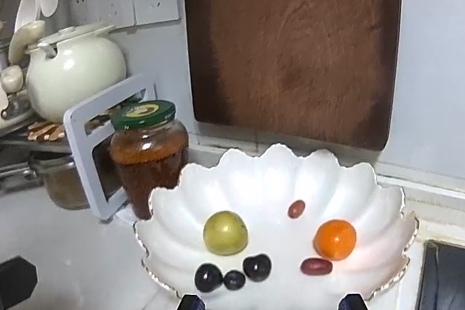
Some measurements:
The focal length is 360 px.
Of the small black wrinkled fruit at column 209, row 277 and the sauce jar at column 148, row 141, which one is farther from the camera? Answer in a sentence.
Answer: Of the sauce jar at column 148, row 141 and the small black wrinkled fruit at column 209, row 277, the one sitting further away is the sauce jar.
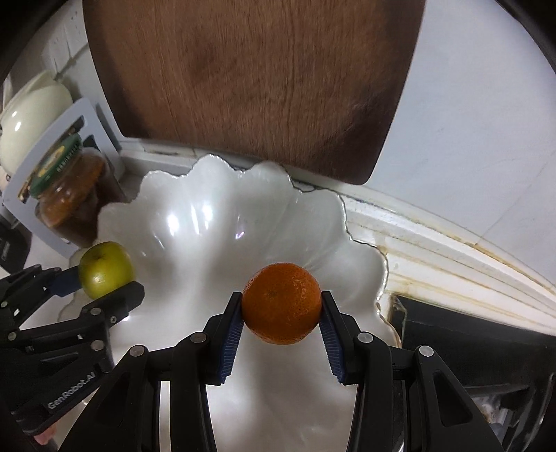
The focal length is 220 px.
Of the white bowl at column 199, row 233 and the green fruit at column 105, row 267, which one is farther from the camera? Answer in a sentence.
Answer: Of the green fruit at column 105, row 267 and the white bowl at column 199, row 233, the one sitting further away is the white bowl.
